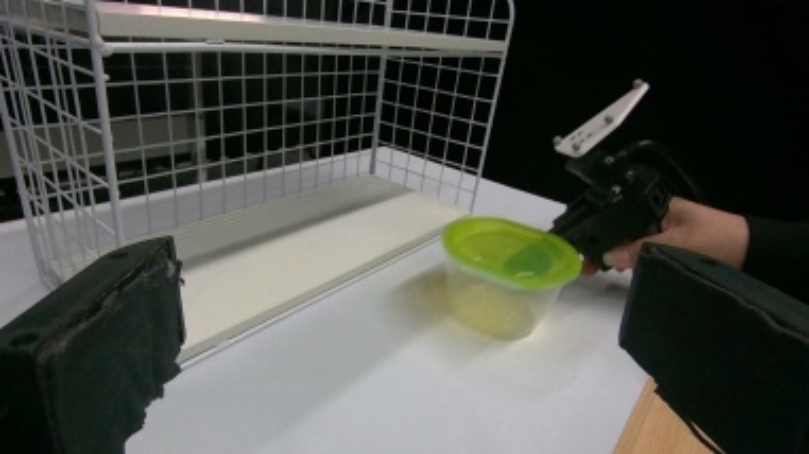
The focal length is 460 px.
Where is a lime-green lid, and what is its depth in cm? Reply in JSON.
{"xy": [504, 249], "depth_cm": 40.7}
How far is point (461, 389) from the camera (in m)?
0.299
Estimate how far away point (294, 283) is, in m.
0.367
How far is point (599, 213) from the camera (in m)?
0.369
